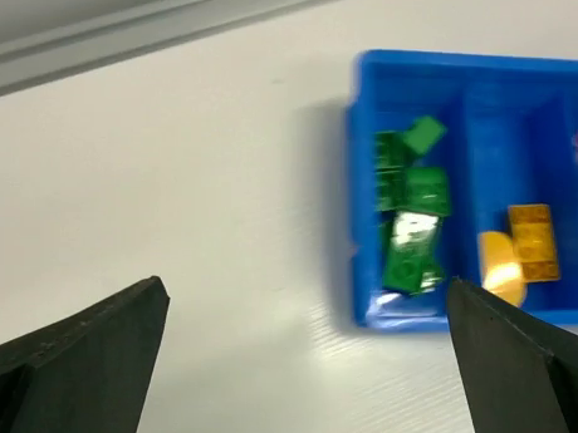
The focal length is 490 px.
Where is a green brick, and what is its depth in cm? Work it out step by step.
Location: (426, 132)
Edge pixels: (409, 149), (438, 120)
Span in the image = sqrt((438 - 409)**2 + (149 - 120)**2) = 41 px
Real span ~ 3.4 cm
Depth = focal length * real span / span in the image = 490 * 3.4 / 41 = 40.6 cm
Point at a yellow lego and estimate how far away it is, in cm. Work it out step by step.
Location: (532, 226)
Edge pixels: (528, 205), (540, 281)
Span in the image = sqrt((540 - 528)**2 + (281 - 205)**2) = 77 px
Real span ~ 6.2 cm
Depth = focal length * real span / span in the image = 490 * 6.2 / 77 = 39.5 cm
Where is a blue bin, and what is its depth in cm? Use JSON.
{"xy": [513, 113], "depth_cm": 43.6}
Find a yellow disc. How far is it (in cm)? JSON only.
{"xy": [501, 271], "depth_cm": 37.1}
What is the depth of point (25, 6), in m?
0.40
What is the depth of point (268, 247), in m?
0.40
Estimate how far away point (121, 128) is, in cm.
40.3
